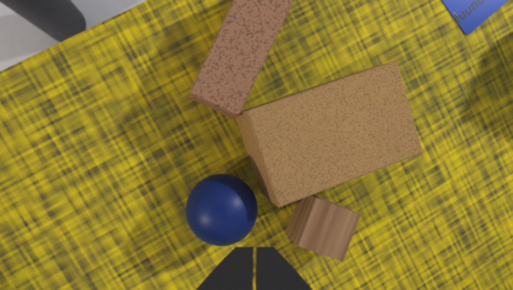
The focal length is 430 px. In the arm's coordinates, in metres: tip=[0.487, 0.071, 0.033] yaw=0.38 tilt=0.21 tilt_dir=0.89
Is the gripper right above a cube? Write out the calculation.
Cube: pixel (322, 226)
Going straight down, the gripper lands at: (233, 222)
Gap right in the image ≈ 0.052 m
Gap up in the image ≈ -0.008 m
Image right, in the arm's axes = (cos(yaw), sin(yaw)) = (cos(0.38), sin(0.38)) = (0.929, 0.371)
Image up, in the arm's axes = (-sin(yaw), cos(yaw)) = (-0.371, 0.929)
Move = gap right × image right + gap up × image up = 0.052 × (0.929, 0.371) + (-0.008) × (-0.371, 0.929) = (0.051, 0.012) m
Goal = tip + move = (0.487, 0.071) + (0.051, 0.012) = (0.538, 0.083) m
Length of the move = √(0.051² + 0.012²) = 0.052 m
Lined up (within 0.02 m)? 0.052 ≥ 0.02, so no
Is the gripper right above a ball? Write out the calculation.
Ball: pixel (221, 209)
Going straight down, the gripper lands at: (233, 222)
Gap right in the image ≈ -0.006 m
Gap up in the image ≈ 0.006 m
Image right, in the arm's axes = (cos(yaw), sin(yaw)) = (cos(0.38), sin(0.38)) = (0.929, 0.371)
Image up, in the arm's axes = (-sin(yaw), cos(yaw)) = (-0.371, 0.929)
Move = gap right × image right + gap up × image up = -0.006 × (0.929, 0.371) + 0.006 × (-0.371, 0.929) = (-0.008, 0.003) m
Goal = tip + move = (0.487, 0.071) + (-0.008, 0.003) = (0.479, 0.074) m
Length of the move = √((-0.008)² + 0.003²) = 0.009 m
Lined up (within 0.02 m)? 0.009 < 0.02, so yes
